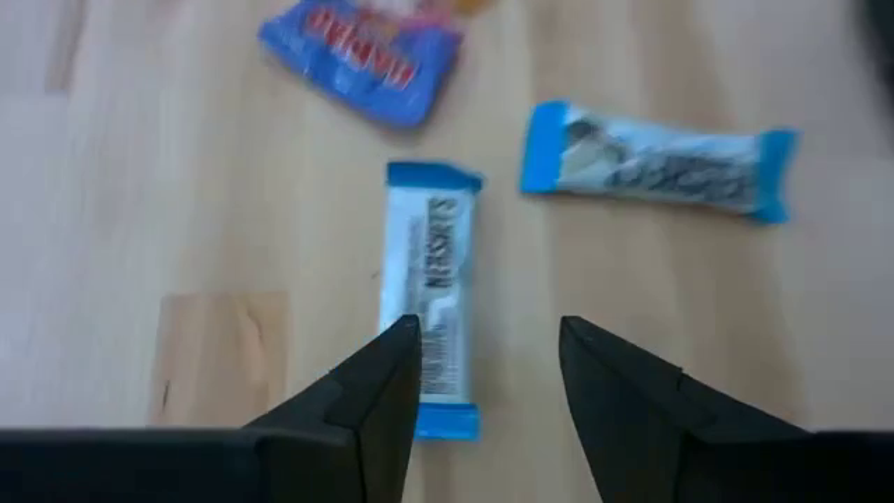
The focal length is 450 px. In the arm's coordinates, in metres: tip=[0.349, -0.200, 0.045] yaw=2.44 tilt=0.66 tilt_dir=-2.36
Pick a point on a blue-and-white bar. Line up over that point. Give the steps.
Blue-and-white bar: pixel (433, 301)
Going straight down, the gripper lands at: (474, 351)
Offset right in the image ≈ -0.013 m
Offset up in the image ≈ 0.015 m
Image right, in the arm's axes = (cos(yaw), sin(yaw)) = (cos(2.44), sin(2.44)) = (-0.764, 0.645)
Image up, in the arm's axes = (-sin(yaw), cos(yaw)) = (-0.645, -0.764)
Move = offset right · image right + offset up · image up = -0.013 · (-0.764, 0.645) + 0.015 · (-0.645, -0.764) = (0.000, -0.020) m
Goal = tip + move = (0.349, -0.200) + (0.000, -0.020) = (0.349, -0.220) m
Length of the move = √(0.000² + (-0.020)²) = 0.02000 m
Lined up before moving (within 0.02 m)? 0.02000 ≥ 0.02, so no
